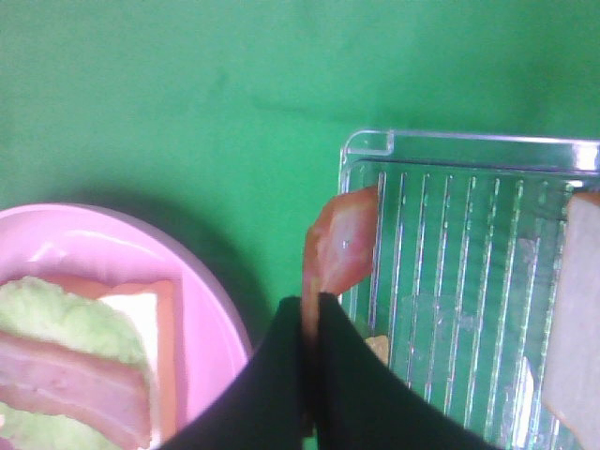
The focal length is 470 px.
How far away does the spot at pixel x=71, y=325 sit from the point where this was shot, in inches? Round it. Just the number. 10
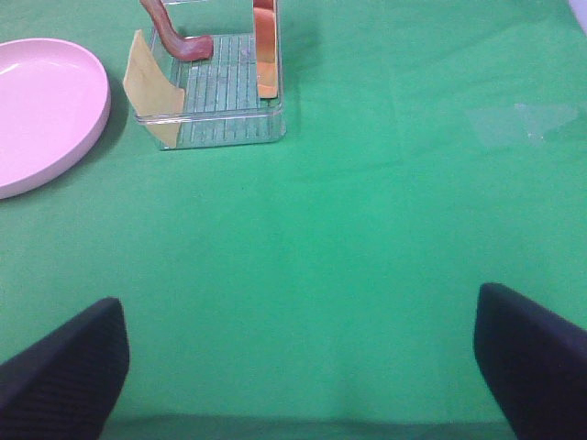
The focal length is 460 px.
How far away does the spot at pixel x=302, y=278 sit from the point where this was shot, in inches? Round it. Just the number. 14
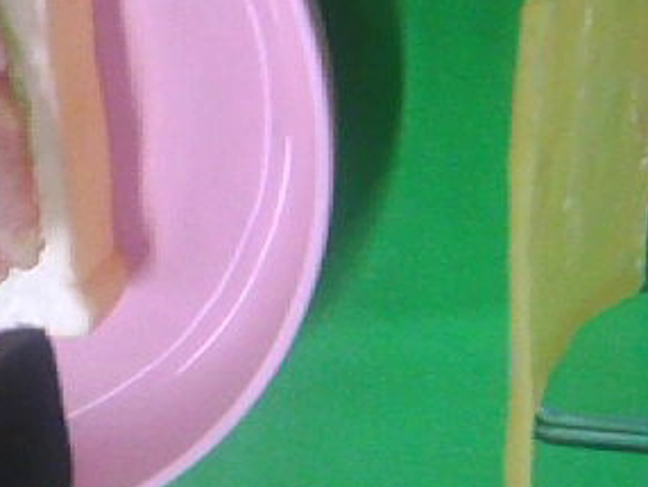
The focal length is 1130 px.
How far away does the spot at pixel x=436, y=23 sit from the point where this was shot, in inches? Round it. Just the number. 9
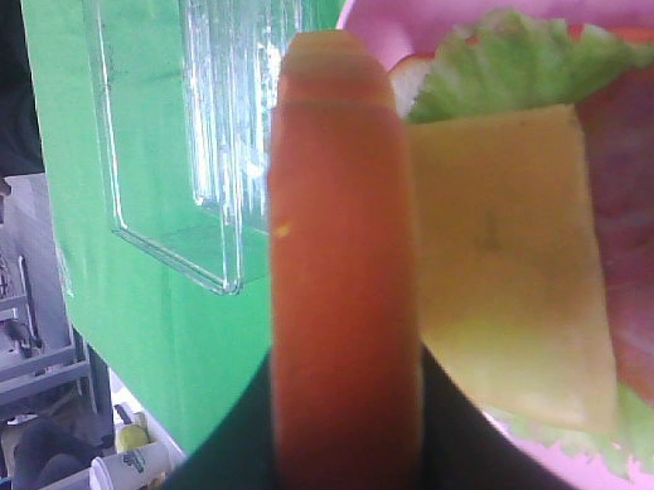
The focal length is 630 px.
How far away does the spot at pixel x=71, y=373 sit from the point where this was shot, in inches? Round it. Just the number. 115
